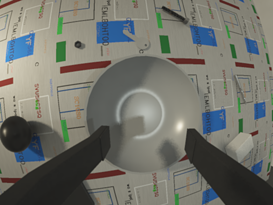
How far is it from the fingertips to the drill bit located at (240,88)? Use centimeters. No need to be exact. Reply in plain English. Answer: From the fingertips, the distance to the drill bit located at (240,88) comes to 25 centimeters.
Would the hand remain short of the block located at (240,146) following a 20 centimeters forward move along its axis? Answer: no
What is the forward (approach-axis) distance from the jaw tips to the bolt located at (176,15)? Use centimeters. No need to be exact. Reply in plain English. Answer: Counting only the direction the gripper points, the bolt located at (176,15) is ahead of the jaw tips by 13 centimeters.
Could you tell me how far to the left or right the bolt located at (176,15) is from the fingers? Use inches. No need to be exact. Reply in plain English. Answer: To be in line with the bolt located at (176,15), the fingertips should slide 2 inches to the right.
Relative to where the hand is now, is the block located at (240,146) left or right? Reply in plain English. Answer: To center on the block located at (240,146), the arm must translate right.
